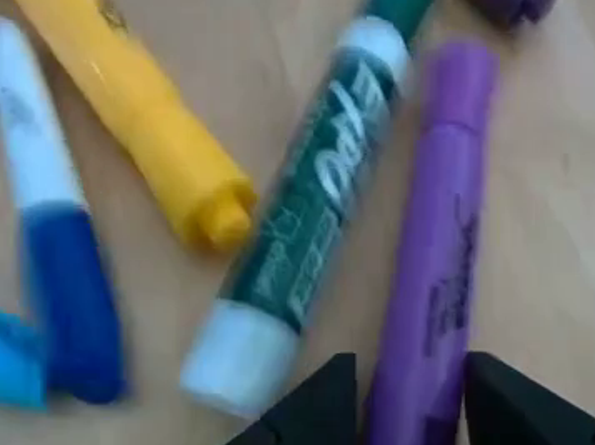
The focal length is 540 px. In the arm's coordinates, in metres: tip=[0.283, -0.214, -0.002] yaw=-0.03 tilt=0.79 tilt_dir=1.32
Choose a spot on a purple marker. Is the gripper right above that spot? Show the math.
Purple marker: at (437, 214)
Where the gripper would land: (395, 379)
Error right in the picture ≈ 0.004 m
Error up in the picture ≈ 0.029 m
Picture right, in the arm's axes = (cos(yaw), sin(yaw)) = (cos(-0.03), sin(-0.03)) = (1.000, -0.030)
Picture up, in the arm's axes = (-sin(yaw), cos(yaw)) = (0.030, 1.000)
Move = error right × picture right + error up × picture up = 0.004 × (1.000, -0.030) + 0.029 × (0.030, 1.000) = (0.005, 0.029) m
Goal = tip + move = (0.283, -0.214) + (0.005, 0.029) = (0.288, -0.185) m
Distance to move = √(0.005² + 0.029²) = 0.029 m
Lined up (within 0.02 m)? 0.029 ≥ 0.02, so no
